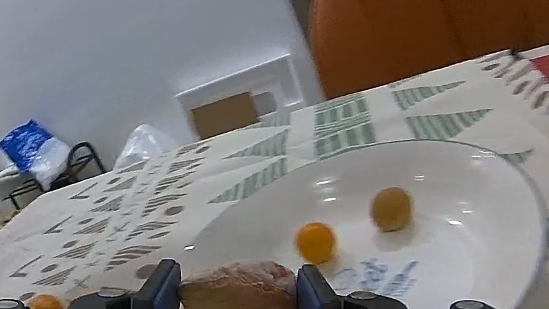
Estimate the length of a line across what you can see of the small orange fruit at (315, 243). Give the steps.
Physical span ≈ 2.4 cm
Edge pixels: (294, 243), (335, 243)
Span in the image = 335 - 294 = 41 px
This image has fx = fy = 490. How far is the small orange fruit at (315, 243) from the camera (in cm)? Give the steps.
Depth = focal length * physical span / span in the image = 490 * 2.4 / 41 = 28.7 cm
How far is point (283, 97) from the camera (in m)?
1.786
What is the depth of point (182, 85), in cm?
186.5
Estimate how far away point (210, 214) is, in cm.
41.2
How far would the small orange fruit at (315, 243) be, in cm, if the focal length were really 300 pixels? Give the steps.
Depth = focal length * physical span / span in the image = 300 * 2.4 / 41 = 17.6 cm
